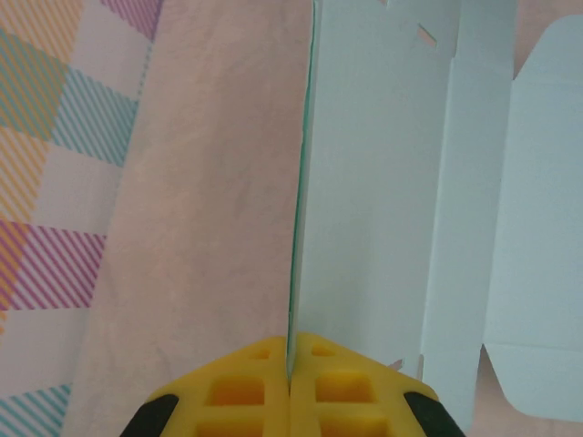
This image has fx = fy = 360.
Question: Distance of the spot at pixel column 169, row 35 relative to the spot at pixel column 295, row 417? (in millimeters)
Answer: 481 mm

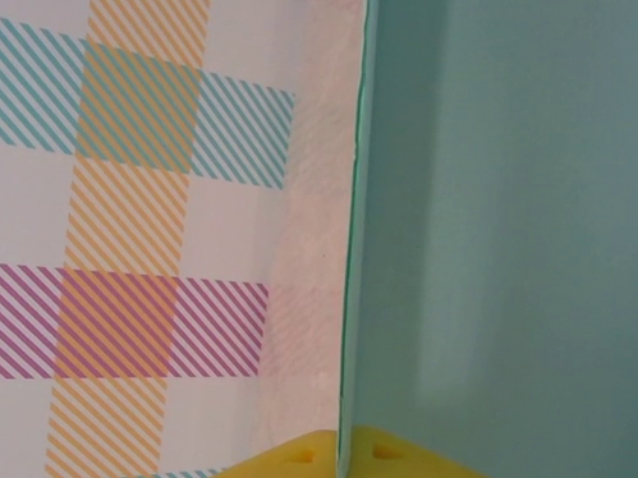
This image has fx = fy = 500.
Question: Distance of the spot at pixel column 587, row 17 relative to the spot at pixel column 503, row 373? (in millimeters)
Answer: 83 mm

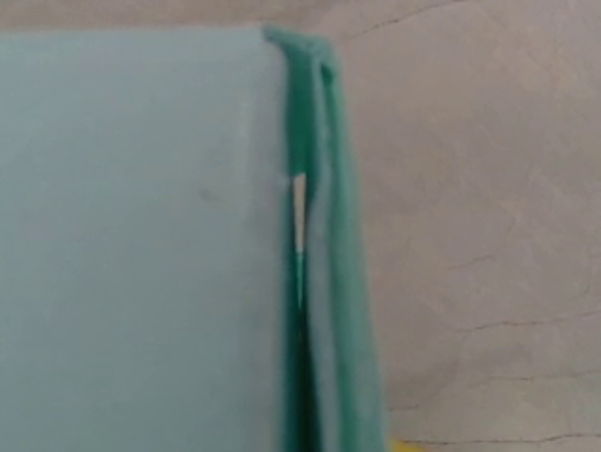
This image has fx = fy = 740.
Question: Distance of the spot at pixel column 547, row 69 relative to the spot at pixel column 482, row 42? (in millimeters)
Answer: 19 mm

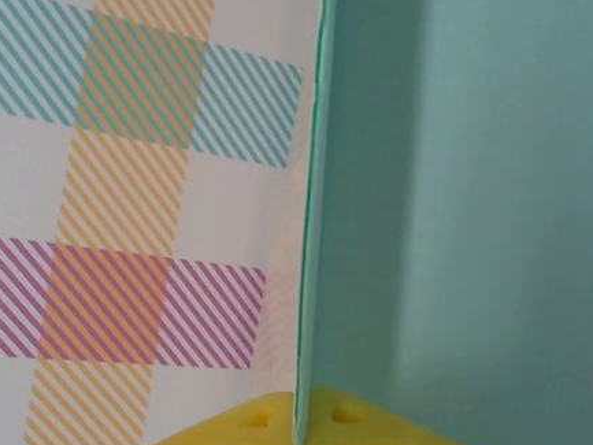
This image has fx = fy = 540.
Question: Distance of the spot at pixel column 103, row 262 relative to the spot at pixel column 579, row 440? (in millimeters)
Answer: 365 mm

